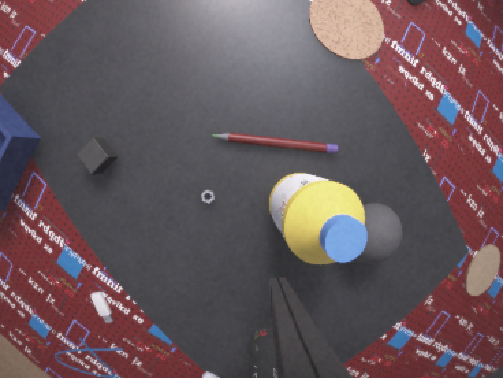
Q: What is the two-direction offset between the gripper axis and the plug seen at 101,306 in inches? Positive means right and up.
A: [-7.3, -5.5]
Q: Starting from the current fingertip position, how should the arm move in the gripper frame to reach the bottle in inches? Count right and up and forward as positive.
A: [1.5, 0.6, 2.4]
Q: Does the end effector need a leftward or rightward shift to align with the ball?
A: right
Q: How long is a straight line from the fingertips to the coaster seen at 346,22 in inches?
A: 12.1
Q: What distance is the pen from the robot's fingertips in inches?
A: 7.5
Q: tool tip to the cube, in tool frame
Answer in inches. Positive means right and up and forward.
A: [-6.4, 2.1, 6.3]
